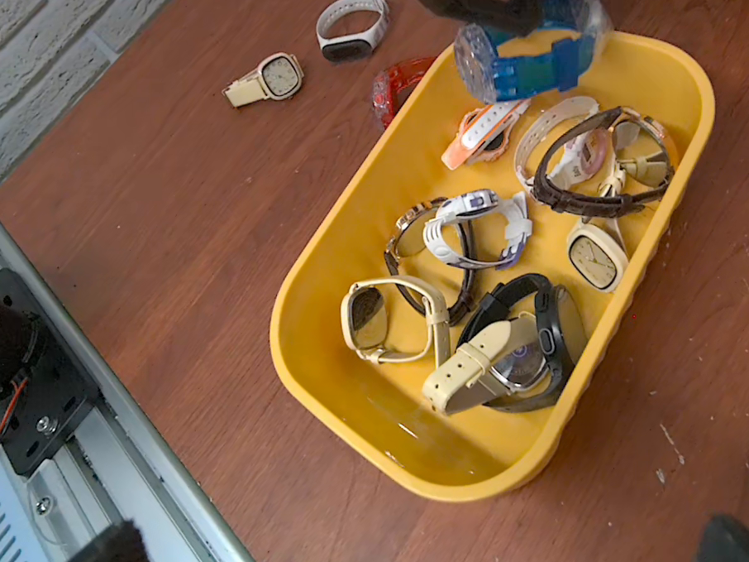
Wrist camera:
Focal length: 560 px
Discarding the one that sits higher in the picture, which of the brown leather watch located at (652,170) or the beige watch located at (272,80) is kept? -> The brown leather watch.
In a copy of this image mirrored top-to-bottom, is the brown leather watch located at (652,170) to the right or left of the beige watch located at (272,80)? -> Right.
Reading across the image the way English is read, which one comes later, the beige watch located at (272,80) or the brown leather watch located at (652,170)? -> The brown leather watch.
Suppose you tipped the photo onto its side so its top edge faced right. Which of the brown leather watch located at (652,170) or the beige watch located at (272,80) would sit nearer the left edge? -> The brown leather watch.
